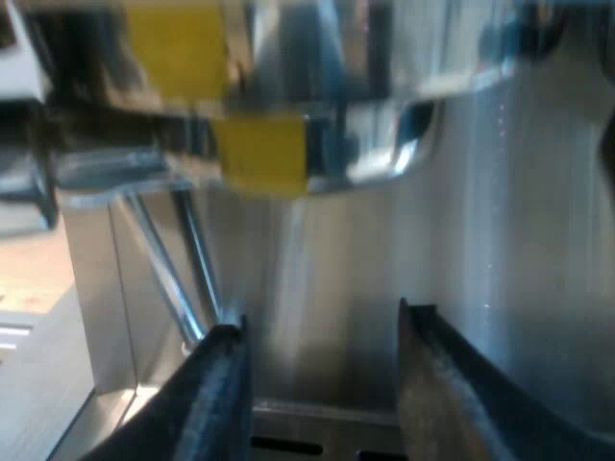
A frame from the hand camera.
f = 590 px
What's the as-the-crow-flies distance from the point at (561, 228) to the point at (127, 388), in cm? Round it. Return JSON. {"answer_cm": 19}
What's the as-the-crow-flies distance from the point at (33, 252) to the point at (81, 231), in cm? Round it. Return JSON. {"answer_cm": 27}
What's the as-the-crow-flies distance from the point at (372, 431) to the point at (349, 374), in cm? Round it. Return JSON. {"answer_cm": 2}
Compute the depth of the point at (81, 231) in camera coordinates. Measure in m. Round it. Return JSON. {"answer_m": 0.22}
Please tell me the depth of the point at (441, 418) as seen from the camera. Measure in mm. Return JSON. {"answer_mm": 95}
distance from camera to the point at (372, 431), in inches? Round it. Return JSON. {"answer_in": 9}
